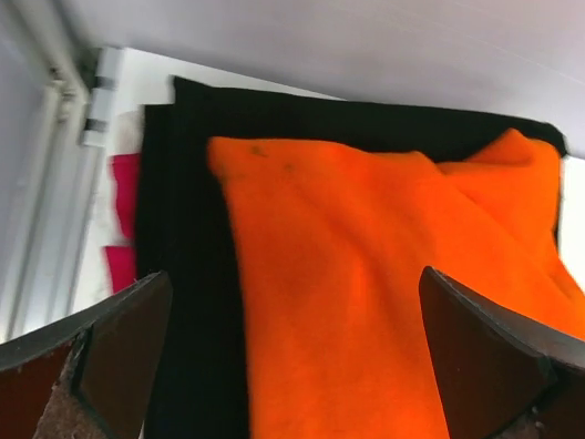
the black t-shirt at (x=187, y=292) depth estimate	20.3 centimetres
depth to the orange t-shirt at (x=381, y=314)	20.1 centimetres
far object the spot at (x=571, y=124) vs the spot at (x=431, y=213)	The spot at (x=571, y=124)
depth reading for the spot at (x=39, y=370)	7.2 centimetres
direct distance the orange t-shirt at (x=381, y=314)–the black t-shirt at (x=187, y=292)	9.1 centimetres
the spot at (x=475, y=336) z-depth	9.9 centimetres
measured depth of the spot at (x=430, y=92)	28.0 centimetres
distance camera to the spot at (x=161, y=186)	21.2 centimetres
